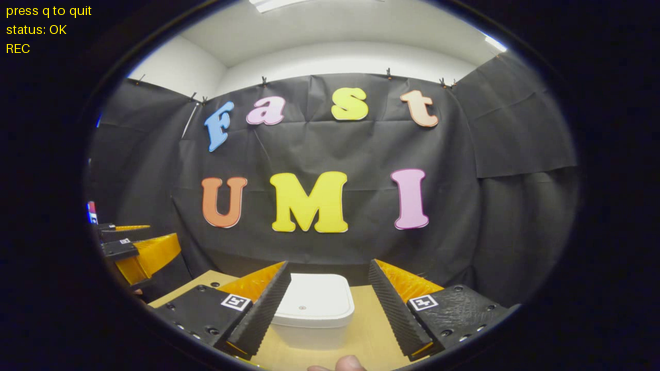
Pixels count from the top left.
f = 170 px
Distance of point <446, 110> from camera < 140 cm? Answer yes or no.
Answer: yes
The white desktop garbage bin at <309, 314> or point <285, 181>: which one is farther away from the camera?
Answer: Point <285, 181>, I'd say.
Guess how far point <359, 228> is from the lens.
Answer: Its depth is about 67.7 cm.
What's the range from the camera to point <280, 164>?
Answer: 70.8 cm from the camera.
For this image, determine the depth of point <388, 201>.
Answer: That's 66.3 cm.
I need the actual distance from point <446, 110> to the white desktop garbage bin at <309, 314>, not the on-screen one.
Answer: Best guess: 108.7 cm.
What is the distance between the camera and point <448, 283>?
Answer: Around 64.8 cm.
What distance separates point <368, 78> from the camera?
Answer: Roughly 68.3 cm from the viewpoint.
